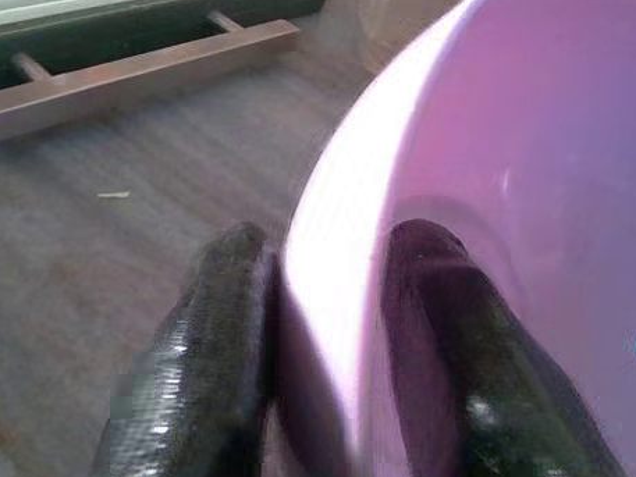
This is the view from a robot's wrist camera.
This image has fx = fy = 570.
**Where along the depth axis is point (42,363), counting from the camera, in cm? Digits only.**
12.4

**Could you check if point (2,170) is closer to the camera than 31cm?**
yes

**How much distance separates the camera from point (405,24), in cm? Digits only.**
24.3

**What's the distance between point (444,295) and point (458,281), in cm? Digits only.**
0.3

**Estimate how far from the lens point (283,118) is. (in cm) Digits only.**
20.8

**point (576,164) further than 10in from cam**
no

